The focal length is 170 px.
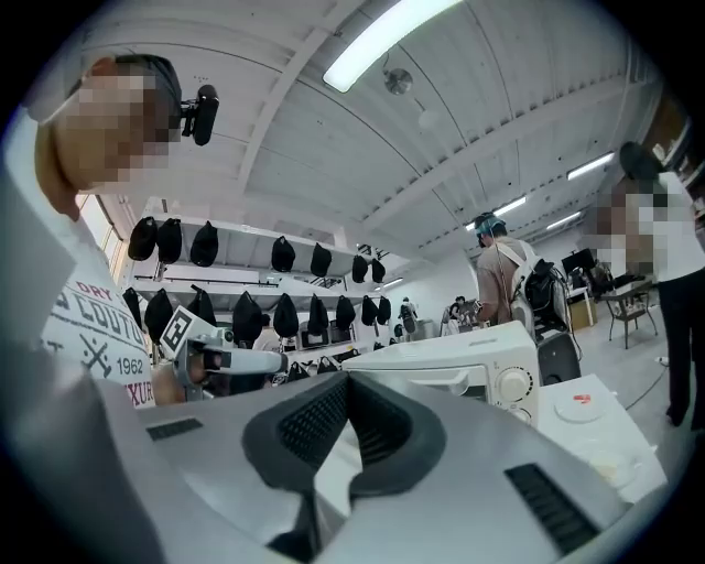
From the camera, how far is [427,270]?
183.72 inches

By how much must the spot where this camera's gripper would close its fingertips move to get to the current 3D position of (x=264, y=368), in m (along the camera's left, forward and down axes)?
(0.092, 0.056, 0.038)

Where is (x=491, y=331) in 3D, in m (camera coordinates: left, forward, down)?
(-0.344, 0.334, 0.109)

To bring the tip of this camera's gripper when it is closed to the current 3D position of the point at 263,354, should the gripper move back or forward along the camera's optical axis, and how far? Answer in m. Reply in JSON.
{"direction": "forward", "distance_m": 0.065}

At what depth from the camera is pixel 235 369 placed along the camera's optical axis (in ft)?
0.52

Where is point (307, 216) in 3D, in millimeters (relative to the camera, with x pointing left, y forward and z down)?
(596, 2057, -937)

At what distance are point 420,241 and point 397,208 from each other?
180.9 cm

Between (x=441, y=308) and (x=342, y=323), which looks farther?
(x=441, y=308)

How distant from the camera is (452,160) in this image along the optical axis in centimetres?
158.7

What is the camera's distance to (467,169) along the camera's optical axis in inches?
69.26

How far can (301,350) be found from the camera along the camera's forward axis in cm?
130.5

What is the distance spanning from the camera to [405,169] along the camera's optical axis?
180.2 centimetres

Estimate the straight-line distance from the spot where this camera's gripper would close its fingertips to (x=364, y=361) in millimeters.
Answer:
307

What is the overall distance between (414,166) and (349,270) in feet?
5.20

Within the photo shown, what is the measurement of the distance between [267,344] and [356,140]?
102.11 inches

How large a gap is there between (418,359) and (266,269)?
1.61 meters

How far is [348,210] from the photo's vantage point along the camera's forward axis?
2.46 meters

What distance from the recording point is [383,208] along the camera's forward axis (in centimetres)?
242.7

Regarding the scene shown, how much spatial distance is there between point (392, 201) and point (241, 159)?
2.02 meters

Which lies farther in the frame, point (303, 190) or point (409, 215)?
point (409, 215)

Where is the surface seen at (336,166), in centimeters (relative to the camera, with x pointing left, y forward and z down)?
(19.0, 167.1, -139.6)

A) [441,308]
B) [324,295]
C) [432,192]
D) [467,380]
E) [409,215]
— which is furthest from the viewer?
[441,308]

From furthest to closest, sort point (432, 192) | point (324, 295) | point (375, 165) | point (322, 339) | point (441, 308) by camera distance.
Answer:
point (441, 308) > point (432, 192) > point (375, 165) > point (322, 339) > point (324, 295)

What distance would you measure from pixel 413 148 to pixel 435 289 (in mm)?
3785

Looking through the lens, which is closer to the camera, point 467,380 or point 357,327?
point 467,380

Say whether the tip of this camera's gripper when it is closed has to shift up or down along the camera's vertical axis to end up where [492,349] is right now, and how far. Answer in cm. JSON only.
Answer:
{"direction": "down", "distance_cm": 4.0}

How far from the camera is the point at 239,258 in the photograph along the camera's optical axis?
4.093ft
